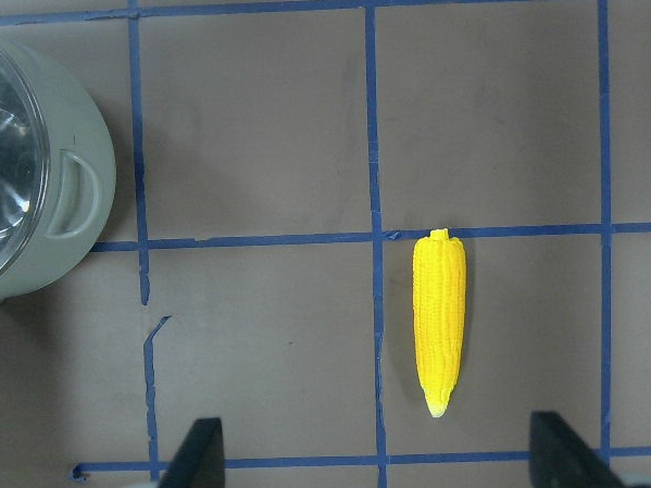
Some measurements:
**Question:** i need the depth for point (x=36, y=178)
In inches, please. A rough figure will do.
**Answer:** 16 in.

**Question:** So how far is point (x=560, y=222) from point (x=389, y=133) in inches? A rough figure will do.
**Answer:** 8 in.

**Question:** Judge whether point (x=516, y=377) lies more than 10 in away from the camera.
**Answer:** Yes.

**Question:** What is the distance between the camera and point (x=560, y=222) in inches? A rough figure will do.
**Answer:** 20 in.

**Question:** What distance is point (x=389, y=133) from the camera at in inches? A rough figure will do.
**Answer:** 20 in.

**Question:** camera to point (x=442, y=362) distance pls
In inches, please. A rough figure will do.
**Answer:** 20 in.

